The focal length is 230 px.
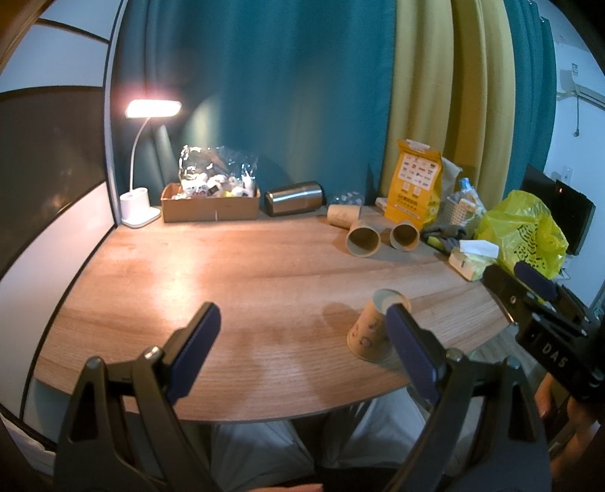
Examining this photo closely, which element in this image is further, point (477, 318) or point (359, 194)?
point (359, 194)

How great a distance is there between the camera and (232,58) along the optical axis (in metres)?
0.434

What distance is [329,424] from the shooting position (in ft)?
1.283

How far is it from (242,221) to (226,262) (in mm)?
182

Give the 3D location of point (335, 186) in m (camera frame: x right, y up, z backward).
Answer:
(0.115, 0.193, -0.734)

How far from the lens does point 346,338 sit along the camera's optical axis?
0.310 metres

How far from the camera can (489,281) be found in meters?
0.135

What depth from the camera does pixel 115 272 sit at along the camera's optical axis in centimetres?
34.2

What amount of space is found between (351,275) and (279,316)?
17.6cm

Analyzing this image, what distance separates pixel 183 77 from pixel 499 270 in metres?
0.700

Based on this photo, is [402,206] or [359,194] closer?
[402,206]

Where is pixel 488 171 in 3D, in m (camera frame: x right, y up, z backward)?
(0.755, 0.298, -0.668)

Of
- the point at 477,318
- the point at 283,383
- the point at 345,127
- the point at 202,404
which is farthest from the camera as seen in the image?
the point at 345,127

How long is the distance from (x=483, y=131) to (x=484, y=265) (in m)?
0.501

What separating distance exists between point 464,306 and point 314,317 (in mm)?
314

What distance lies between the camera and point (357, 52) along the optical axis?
0.491 m

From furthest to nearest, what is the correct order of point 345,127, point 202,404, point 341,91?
point 345,127, point 341,91, point 202,404

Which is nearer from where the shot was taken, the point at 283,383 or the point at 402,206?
the point at 283,383

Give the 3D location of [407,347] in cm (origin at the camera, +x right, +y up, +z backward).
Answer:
(4.6, -4.4, -8.5)

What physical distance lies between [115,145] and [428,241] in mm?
893

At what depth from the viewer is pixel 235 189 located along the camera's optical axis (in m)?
0.581

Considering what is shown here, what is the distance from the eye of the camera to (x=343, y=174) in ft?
2.354

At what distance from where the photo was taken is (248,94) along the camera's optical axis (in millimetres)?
511
